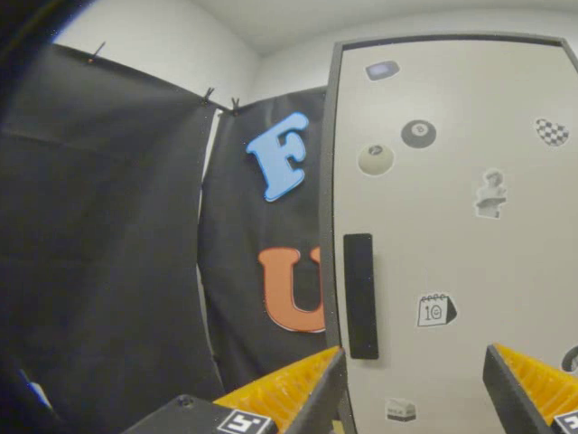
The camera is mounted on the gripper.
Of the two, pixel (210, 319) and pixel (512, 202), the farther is pixel (210, 319).
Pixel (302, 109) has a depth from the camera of 108.7 centimeters.
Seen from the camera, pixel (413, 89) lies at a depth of 34.4 centimeters.
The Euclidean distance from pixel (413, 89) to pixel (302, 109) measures 80.2 centimeters.
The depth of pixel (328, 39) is 168.6 centimeters.
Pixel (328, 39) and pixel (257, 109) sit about 104.7 centimeters from each other.
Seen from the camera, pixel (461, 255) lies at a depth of 27.3 centimeters.
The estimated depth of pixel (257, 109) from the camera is 122.1 centimeters.
